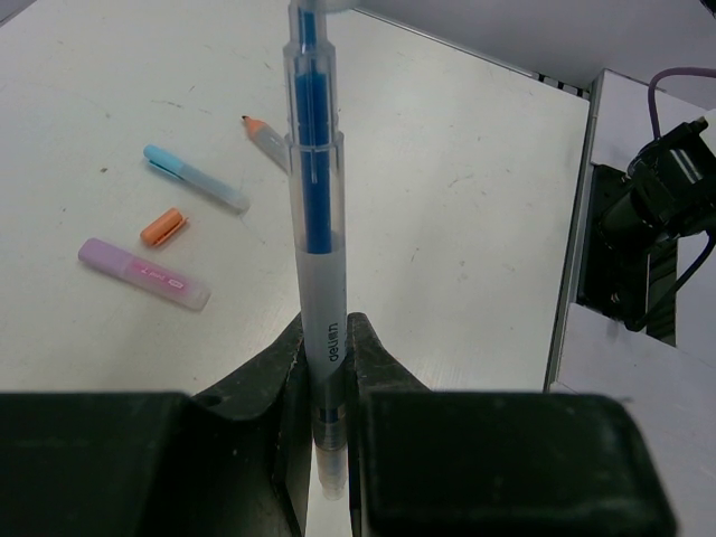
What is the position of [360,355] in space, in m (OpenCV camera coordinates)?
(0.003, 0.019, 0.102)

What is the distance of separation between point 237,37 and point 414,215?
0.330 metres

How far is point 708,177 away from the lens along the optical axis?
1.183 ft

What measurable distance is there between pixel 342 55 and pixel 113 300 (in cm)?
41.0

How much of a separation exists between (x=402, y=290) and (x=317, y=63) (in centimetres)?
37.5

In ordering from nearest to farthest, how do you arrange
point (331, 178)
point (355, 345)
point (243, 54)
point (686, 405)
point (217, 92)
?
point (331, 178) < point (355, 345) < point (686, 405) < point (217, 92) < point (243, 54)

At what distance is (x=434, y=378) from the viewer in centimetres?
39.6

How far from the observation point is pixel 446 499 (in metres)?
0.030

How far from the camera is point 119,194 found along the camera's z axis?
17.00 inches

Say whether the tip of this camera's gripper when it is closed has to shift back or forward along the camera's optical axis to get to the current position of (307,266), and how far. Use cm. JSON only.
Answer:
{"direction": "back", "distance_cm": 6.3}

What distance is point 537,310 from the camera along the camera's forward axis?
0.444 metres

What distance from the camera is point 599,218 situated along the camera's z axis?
49.2cm

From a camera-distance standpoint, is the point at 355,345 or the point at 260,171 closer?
the point at 355,345

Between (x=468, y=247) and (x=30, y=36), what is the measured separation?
1.827ft

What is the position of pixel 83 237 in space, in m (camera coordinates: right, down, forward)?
(-0.248, -0.033, 0.406)

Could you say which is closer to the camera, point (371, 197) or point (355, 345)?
point (355, 345)

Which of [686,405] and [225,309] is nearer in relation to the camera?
[225,309]

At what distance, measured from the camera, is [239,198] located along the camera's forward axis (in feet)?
1.449

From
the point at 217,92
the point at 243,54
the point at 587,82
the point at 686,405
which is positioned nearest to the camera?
the point at 686,405

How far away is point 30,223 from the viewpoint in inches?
15.94

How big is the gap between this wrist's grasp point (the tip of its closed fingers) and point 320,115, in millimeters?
90

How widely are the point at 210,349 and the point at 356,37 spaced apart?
1.497ft

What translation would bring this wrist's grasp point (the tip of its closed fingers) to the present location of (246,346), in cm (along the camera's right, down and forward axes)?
(-8.5, 4.8, 23.5)

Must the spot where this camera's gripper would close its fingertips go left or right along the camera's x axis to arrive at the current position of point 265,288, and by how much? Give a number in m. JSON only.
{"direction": "left", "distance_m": 0.073}

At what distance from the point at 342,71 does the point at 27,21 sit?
1.239 ft

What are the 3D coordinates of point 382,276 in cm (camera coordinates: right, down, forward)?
(3.2, 0.4, 43.5)

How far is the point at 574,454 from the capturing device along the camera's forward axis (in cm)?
3.2
